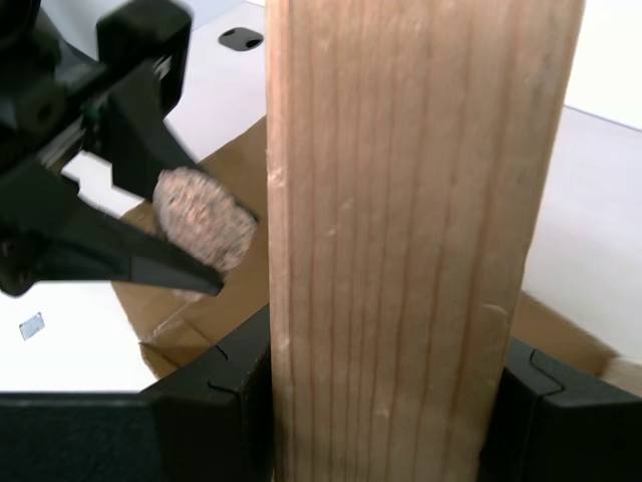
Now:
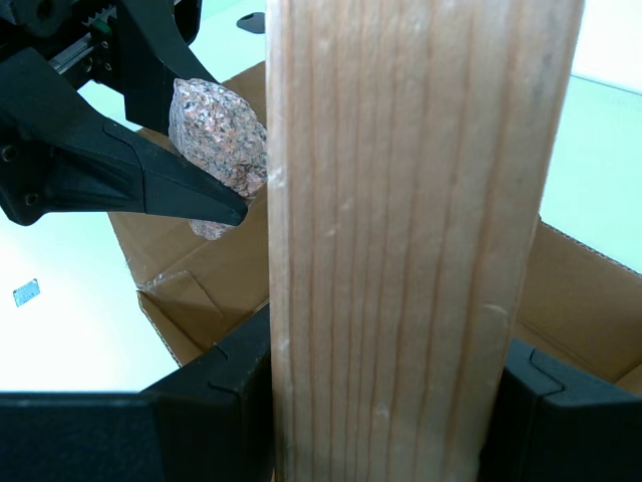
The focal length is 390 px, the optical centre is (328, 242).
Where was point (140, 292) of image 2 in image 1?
[142, 344]
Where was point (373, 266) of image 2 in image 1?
moved
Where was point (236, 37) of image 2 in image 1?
[218, 56]
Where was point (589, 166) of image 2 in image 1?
[552, 190]
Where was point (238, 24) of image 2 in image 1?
[220, 41]
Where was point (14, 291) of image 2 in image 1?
[20, 325]
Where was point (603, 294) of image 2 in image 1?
[547, 335]
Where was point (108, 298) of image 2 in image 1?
[110, 330]
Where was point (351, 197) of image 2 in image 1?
moved
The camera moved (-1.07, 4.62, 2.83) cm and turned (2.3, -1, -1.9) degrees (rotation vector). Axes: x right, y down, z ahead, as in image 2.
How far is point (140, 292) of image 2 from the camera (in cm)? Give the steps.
In image 1: (142, 344)
Lens distortion: small
Without the rotation = (142, 344) rotated by (-2.3, 1, 1.9) degrees = (145, 354)
Shift in y = 354 - 292 = 62 px
Pixels from centre = 354 - 242 = 112 px
Depth = (focal length * move down - pixels from centre * move ahead) / shift = (390 * 4.62 - 112 * 2.83) / 62 = (1801.8 - 316.96) / 62 = 1484.84 / 62 = 23.9 cm
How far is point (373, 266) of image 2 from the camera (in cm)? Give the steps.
In image 1: it moved, so can't triangulate
Depth ≈ 6.2 cm
